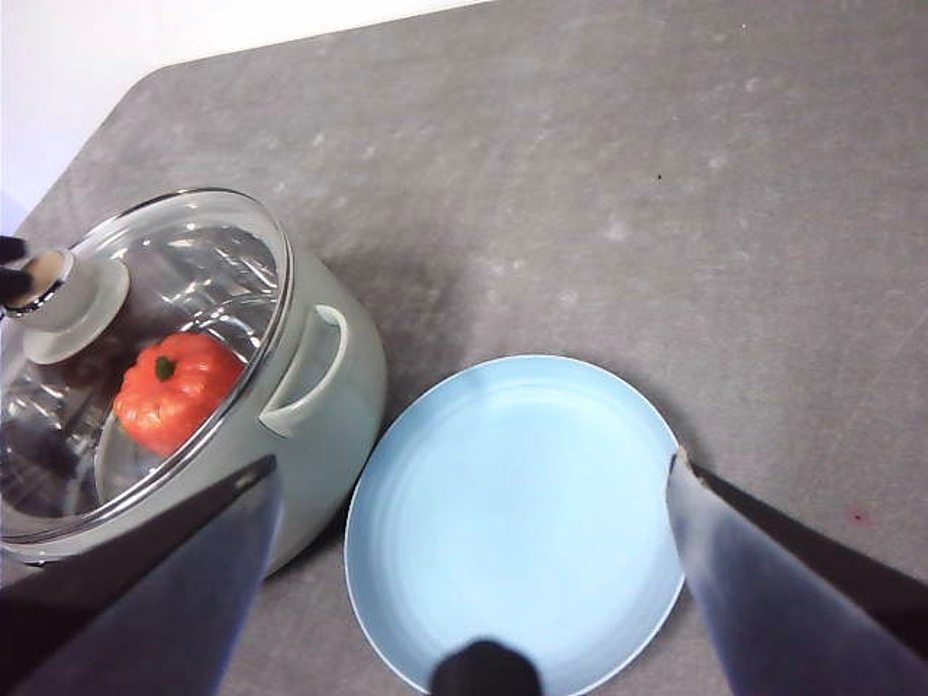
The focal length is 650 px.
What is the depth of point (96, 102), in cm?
105.6
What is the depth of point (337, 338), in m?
0.373
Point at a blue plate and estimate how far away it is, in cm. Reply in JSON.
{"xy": [508, 518], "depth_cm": 38.4}
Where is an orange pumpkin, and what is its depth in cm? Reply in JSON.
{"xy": [181, 376], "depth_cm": 39.3}
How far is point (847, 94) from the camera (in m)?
0.469
